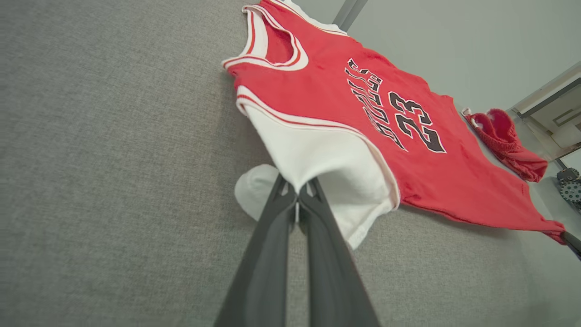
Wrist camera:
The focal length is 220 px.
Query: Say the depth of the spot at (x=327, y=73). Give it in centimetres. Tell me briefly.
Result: The spot at (x=327, y=73) sits 25.3 cm from the camera.
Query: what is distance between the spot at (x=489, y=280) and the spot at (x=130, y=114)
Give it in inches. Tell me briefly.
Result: distance from the spot at (x=489, y=280) to the spot at (x=130, y=114) is roughly 14.0 in
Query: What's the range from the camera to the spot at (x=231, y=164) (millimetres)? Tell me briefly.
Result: In camera coordinates, the spot at (x=231, y=164) has a depth of 150 mm.
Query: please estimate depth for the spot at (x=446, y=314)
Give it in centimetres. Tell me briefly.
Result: Relative to the camera, the spot at (x=446, y=314) sits at a depth of 18.0 cm.
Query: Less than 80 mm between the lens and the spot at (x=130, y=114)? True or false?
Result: false
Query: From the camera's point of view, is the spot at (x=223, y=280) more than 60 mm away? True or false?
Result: true
